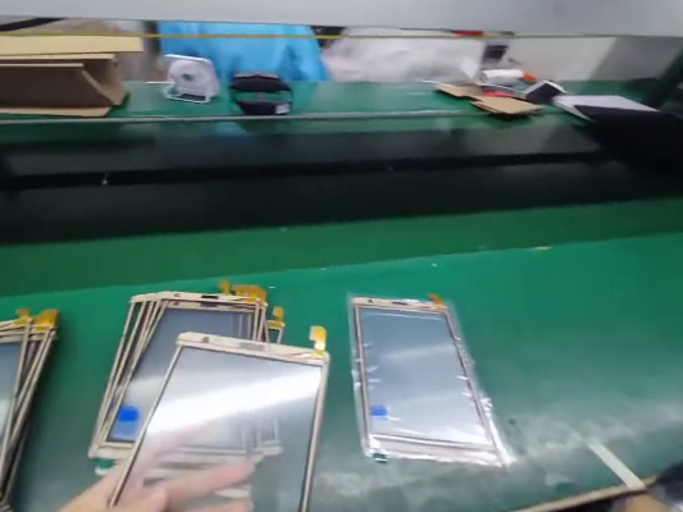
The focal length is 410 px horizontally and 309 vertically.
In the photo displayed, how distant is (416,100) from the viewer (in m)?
1.270

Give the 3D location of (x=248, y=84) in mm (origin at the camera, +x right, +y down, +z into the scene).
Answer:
(-261, -652, 1048)

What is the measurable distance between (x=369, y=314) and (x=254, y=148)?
773 millimetres

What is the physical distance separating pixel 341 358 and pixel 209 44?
3.997ft

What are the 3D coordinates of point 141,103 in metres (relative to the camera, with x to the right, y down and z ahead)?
(-0.549, -0.554, 0.977)

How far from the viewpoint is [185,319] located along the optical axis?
47.7 cm

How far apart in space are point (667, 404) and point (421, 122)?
40.28 inches

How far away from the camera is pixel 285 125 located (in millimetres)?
1077

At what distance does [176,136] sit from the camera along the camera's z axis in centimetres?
100.0

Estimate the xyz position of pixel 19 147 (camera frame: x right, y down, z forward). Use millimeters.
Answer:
(-825, -358, 886)

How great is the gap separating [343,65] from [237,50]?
92.5 cm

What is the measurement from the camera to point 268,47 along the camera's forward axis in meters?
1.116

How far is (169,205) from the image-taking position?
113.0 centimetres

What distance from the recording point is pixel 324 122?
1134mm

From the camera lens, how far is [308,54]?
1272 mm

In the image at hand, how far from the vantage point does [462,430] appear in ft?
1.568
